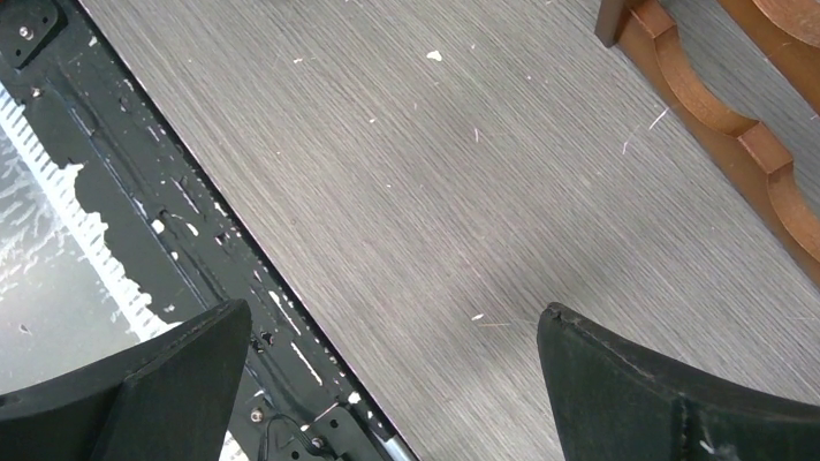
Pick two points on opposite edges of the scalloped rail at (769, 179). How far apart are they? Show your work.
Real size ≈ 3.3 cm
Opposite edges: (747, 198), (792, 160)
Size in pixels = √((792 - 747)² + (198 - 160)²) = 59 px
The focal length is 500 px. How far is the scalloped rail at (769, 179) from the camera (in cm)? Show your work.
Depth = focal length · real size / size in pixels = 500 · 3.3 / 59 = 28.0 cm
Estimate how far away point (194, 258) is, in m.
0.40
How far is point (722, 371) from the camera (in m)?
0.30
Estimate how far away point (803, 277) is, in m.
0.29
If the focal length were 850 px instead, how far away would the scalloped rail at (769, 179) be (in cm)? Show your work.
Depth = focal length · real size / size in pixels = 850 · 3.3 / 59 = 47.5 cm
